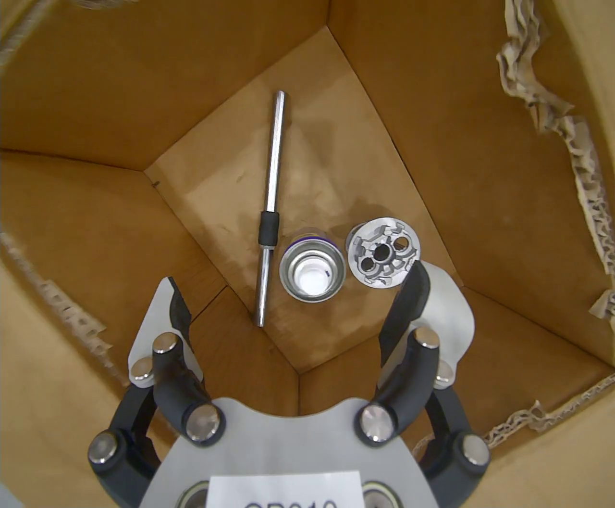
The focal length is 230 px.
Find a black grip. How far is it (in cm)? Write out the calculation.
Pixel: (270, 219)
Opposite edges: (267, 246), (270, 211)
Size in the image = √((270 − 267)² + (246 − 211)²) = 35 px
Physical size ≈ 3.4 cm
Distance from the camera = focal length × physical size / size in the image = 230 × 3.4 / 35 = 22.3 cm
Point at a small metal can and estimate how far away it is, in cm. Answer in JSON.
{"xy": [313, 265], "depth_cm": 16.1}
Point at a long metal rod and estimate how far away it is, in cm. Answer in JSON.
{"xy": [280, 97], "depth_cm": 19.8}
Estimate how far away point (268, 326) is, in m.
0.27
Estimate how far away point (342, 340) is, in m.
0.27
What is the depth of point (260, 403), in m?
0.20
